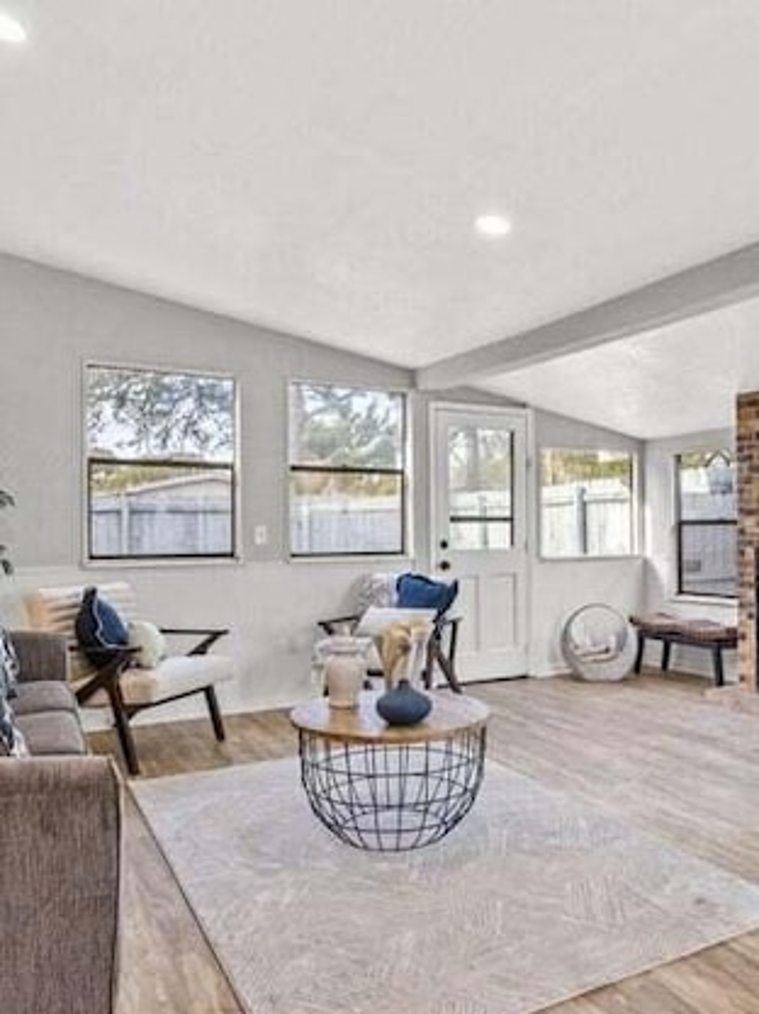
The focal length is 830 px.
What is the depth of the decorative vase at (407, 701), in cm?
277.9
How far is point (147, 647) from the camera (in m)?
4.04
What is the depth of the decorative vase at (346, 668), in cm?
301.2
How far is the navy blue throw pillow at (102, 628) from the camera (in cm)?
382.4
